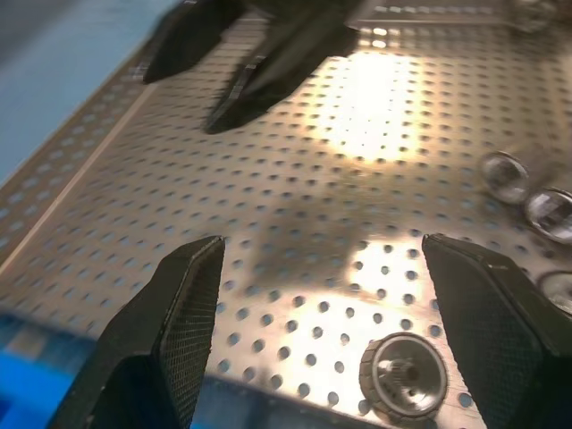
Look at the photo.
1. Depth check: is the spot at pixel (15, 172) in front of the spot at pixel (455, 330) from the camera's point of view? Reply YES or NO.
NO
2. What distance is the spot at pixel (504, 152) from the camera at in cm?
About 22.0 cm.
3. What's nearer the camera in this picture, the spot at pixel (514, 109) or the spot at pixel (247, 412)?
Pretty sure it's the spot at pixel (247, 412).
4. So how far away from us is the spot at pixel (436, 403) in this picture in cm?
Approximately 15.3 cm.
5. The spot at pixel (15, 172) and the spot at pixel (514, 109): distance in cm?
roughly 38.4 cm
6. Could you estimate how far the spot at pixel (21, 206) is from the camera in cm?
Estimated at 26.3 cm.
